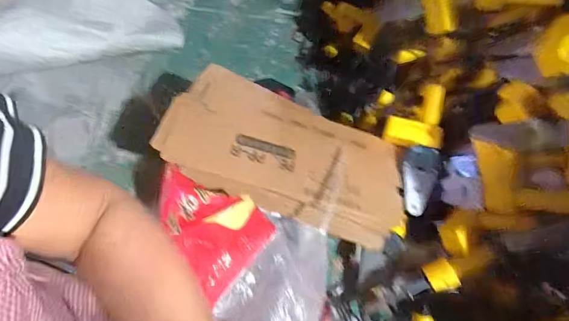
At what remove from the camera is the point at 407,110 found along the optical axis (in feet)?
2.69

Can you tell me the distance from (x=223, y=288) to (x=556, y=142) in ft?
2.01

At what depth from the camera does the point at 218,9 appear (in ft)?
3.99

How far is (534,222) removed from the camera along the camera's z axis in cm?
60.1

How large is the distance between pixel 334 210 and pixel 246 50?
708 millimetres

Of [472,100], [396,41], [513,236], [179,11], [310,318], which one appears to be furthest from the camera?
[179,11]

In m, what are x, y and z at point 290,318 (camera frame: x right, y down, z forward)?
(0.009, 0.247, 0.550)

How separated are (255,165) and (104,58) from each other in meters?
0.53

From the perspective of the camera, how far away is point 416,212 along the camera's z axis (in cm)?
73.2

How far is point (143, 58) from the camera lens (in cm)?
97.2

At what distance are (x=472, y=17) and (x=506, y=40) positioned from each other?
0.09 meters

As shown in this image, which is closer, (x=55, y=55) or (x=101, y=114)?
(x=55, y=55)

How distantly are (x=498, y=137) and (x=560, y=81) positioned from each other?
146 mm

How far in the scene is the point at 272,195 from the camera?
27.48 inches

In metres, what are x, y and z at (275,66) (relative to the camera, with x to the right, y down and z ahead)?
(-0.028, -0.284, 1.061)

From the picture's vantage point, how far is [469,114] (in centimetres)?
75.5

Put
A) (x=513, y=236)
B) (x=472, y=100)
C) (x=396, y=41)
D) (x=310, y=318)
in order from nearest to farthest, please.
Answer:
(x=513, y=236), (x=310, y=318), (x=472, y=100), (x=396, y=41)

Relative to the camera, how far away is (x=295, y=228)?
70.4cm

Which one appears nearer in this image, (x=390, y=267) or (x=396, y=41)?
(x=390, y=267)

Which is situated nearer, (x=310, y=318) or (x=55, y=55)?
(x=310, y=318)

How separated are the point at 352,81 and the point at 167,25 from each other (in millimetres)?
537

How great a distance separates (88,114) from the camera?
926 mm

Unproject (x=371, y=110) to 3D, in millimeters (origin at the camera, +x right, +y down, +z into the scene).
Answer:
(211, -122, 854)
